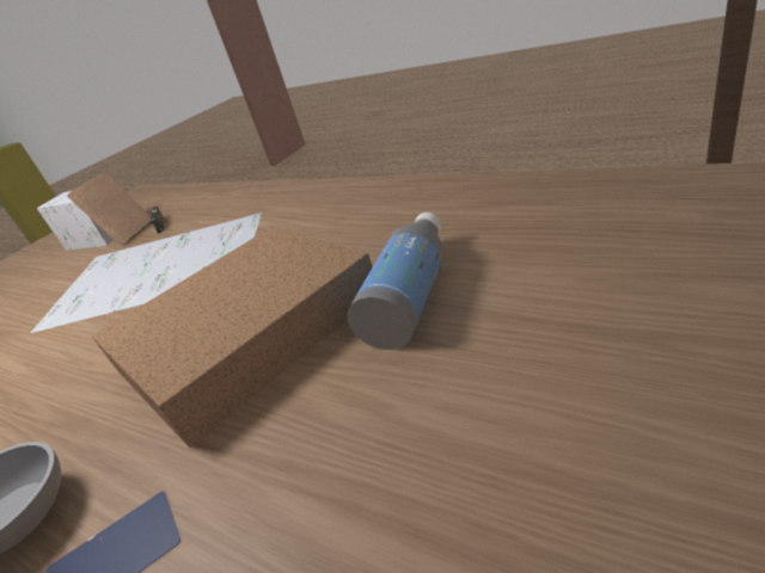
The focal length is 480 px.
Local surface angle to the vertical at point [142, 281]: 90°
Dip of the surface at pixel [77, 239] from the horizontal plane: 90°
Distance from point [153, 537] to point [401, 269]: 27.9 cm
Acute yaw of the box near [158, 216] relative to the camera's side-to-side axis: 70°
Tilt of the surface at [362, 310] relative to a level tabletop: 90°
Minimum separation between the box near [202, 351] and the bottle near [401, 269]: 0.6 cm
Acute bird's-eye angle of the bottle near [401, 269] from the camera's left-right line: 71°
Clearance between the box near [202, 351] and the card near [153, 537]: 3.9 cm
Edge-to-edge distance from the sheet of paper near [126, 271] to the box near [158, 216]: 3.0 cm
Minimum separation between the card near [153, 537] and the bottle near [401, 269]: 19.4 cm
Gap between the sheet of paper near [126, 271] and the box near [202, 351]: 2.6 cm
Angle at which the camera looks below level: 33°
